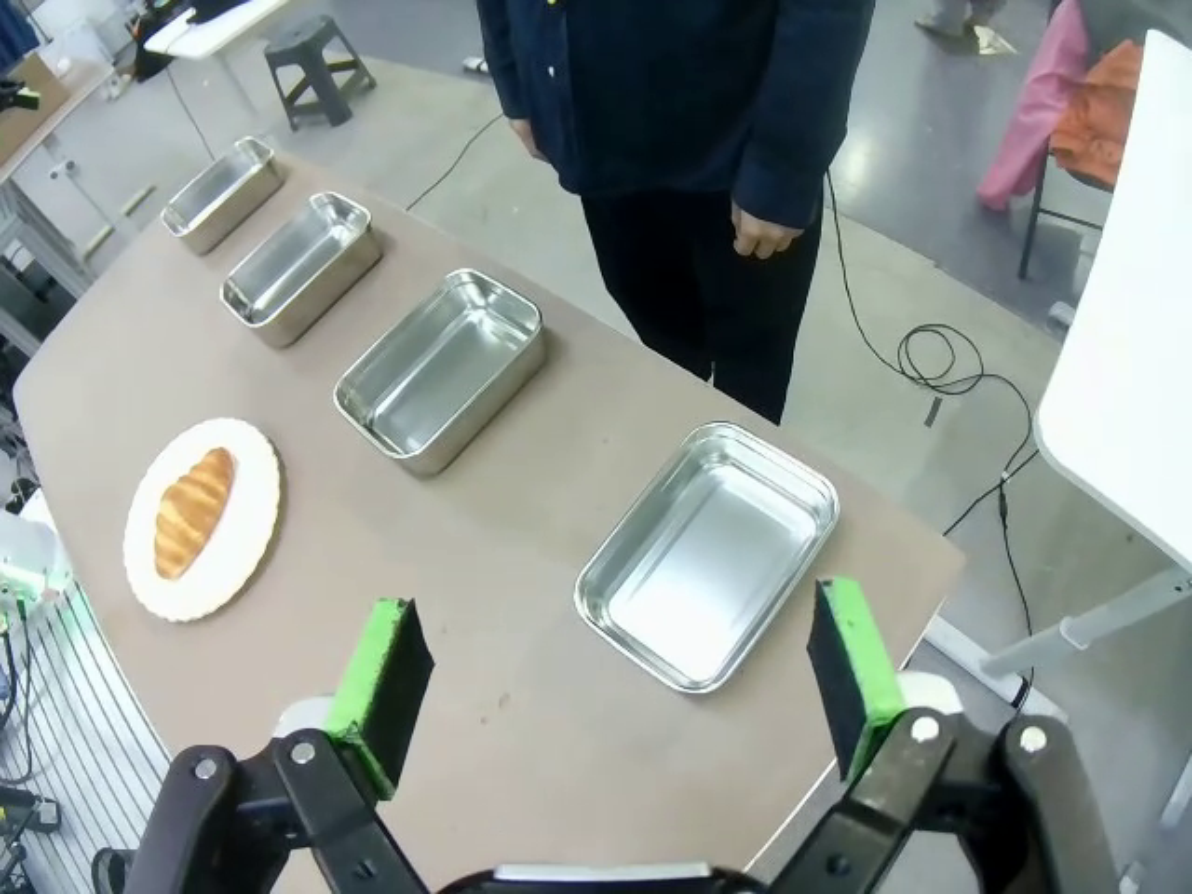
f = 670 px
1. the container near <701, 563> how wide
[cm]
13.0cm
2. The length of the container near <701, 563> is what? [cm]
18.5cm
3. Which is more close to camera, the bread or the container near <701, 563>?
the container
